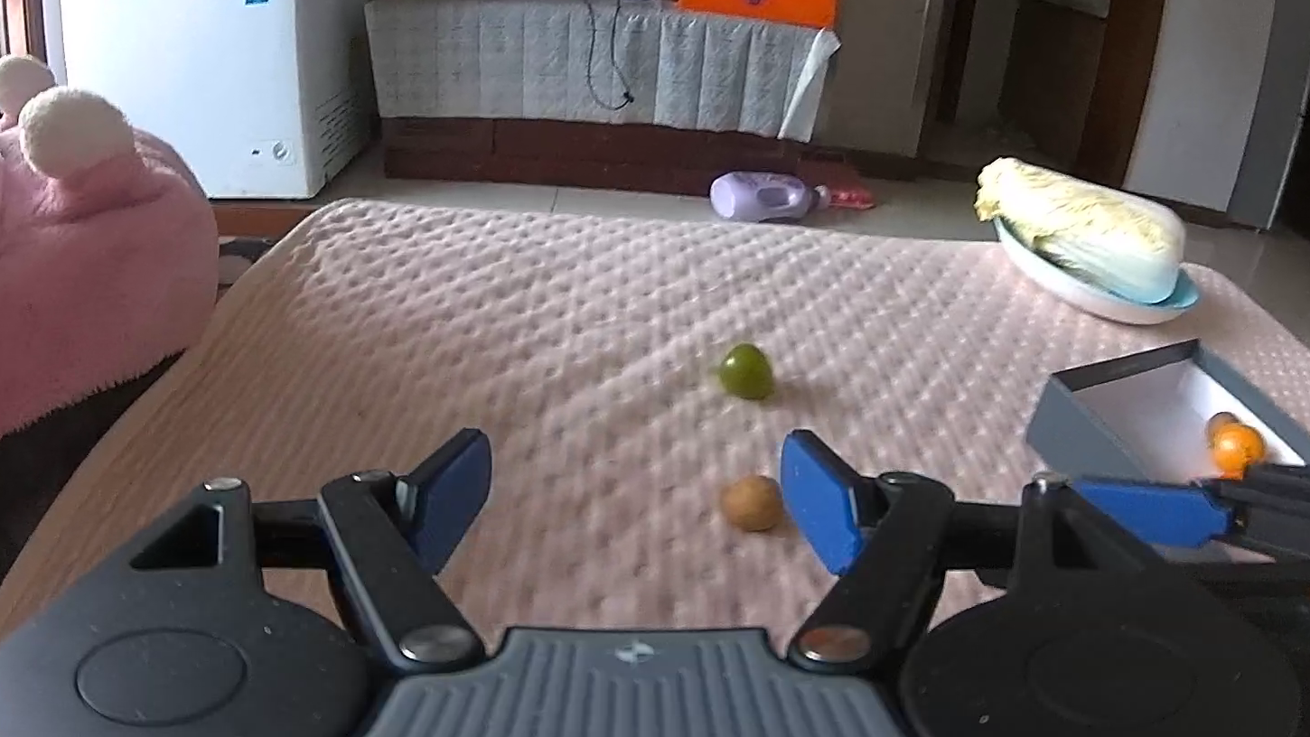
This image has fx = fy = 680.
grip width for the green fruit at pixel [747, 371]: 2.8 cm
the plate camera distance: 41.6 cm
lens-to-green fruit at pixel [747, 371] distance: 33.2 cm
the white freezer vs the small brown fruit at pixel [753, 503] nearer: The small brown fruit
